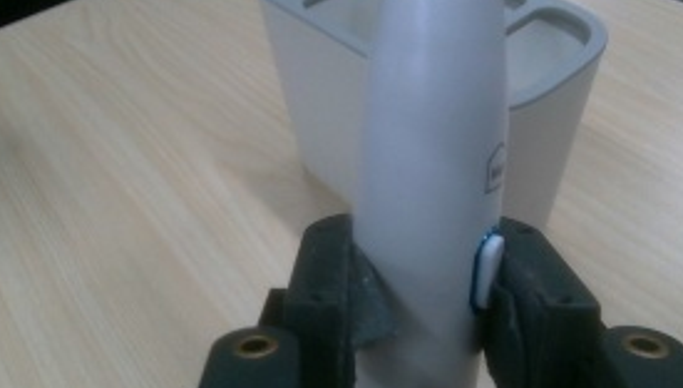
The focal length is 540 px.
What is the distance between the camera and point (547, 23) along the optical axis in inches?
8.30

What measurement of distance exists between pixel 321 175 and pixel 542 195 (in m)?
0.124

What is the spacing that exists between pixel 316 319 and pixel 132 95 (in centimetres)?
36.4

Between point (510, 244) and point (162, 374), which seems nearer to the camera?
point (510, 244)

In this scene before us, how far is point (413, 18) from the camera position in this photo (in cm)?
7.8

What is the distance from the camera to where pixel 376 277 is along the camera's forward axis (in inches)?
3.50

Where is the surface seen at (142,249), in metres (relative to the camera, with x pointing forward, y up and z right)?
(0.296, -0.031, -0.107)

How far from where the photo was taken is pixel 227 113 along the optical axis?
0.367 metres

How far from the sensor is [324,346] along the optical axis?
0.071m

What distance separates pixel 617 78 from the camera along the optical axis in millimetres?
354

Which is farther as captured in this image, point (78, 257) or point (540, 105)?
point (78, 257)

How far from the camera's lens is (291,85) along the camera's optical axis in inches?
10.56

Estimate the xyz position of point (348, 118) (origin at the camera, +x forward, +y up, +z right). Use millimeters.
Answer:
(237, 33, 4)

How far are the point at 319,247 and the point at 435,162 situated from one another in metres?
0.023

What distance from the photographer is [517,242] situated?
8.8 centimetres

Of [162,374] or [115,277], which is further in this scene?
[115,277]

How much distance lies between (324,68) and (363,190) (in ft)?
0.493

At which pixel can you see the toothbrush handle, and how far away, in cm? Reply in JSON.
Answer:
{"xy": [425, 232], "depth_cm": 8.4}
